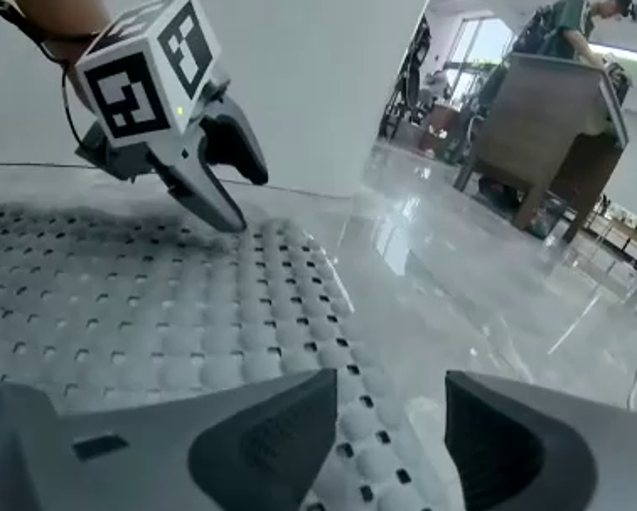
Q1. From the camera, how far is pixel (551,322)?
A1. 12.1 in.

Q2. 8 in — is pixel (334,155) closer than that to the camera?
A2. No.

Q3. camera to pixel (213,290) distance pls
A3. 9.5 in.

